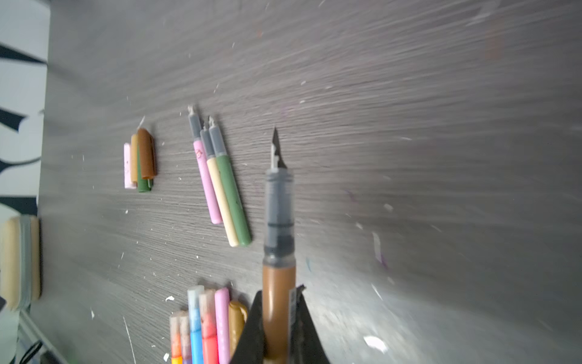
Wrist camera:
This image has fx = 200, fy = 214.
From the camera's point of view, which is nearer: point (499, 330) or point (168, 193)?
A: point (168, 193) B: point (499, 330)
B
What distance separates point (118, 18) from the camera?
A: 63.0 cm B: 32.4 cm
B
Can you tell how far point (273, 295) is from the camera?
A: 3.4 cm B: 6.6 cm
B
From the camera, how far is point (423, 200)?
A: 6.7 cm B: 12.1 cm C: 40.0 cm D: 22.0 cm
B
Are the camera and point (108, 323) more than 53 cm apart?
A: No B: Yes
A
